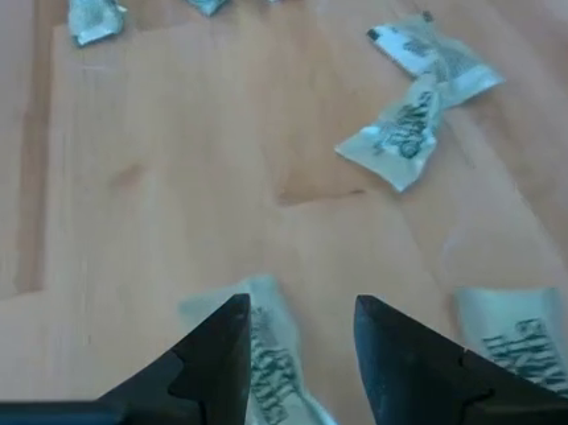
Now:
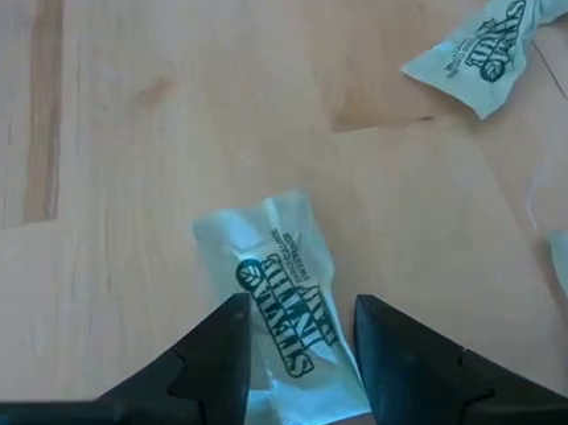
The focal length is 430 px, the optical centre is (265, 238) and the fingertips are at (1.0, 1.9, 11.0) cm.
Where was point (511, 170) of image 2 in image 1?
[427, 234]
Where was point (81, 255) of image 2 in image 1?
[65, 321]
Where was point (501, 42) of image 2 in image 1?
[416, 125]
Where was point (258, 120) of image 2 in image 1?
[215, 199]
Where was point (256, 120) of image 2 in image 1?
[214, 199]
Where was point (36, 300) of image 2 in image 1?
[26, 361]
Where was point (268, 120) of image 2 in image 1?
[224, 198]
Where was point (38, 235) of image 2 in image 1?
[29, 305]
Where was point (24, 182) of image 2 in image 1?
[17, 258]
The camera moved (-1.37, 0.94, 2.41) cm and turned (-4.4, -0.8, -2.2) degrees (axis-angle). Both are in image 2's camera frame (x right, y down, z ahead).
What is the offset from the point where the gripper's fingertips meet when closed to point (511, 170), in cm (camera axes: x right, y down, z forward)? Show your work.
In image 1: (427, 234)
Lens distortion: small
Corrected for the turn = (427, 234) rotated by (4.4, 0.8, 2.2) degrees = (435, 207)
Shift in x = 435 - 511 = -76 px
Pixels from centre = 435 - 265 = 170 px
Depth = (focal length · move right - pixels from centre · move ahead) / shift = (430 · (-1.37) - 170 · 2.41) / (-76) = (-589.1 - 409.7) / (-76) = -998.8 / (-76) = 13.1 cm
Right of the camera = (x - centre x) · depth / focal length = (511 - 265) · 13.1 / 430 = 7.5 cm
Down from the camera = (y - centre y) · depth / focal length = (170 - 238) · 13.1 / 430 = -2.1 cm
Offset = (right, down, depth) - fingertips = (7.5, -2.1, 13.1) - (1.0, 1.9, 11.0) = (6.5, -4.0, 2.1) cm
Between the fingers? no
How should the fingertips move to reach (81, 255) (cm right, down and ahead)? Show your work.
In image 1: (65, 321)
Lens distortion: small
Corrected for the turn = (65, 321) rotated by (4.4, 0.8, 2.2) degrees = (72, 279)
Shift in y = 279 - 255 = 24 px
Pixels from centre = 279 - 238 = 41 px
Depth = (focal length · move down - pixels from centre · move ahead) / shift = (430 · 0.94 - 41 · 2.41) / 24 = (404.2 - 98.81) / 24 = 305.39 / 24 = 12.7 cm
Right of the camera = (x - centre x) · depth / focal length = (81 - 265) · 12.7 / 430 = -5.4 cm
Down from the camera = (y - centre y) · depth / focal length = (255 - 238) · 12.7 / 430 = 0.5 cm
Offset = (right, down, depth) - fingertips = (-5.4, 0.5, 12.7) - (1.0, 1.9, 11.0) = (-6.4, -1.4, 1.7) cm
Between the fingers? no
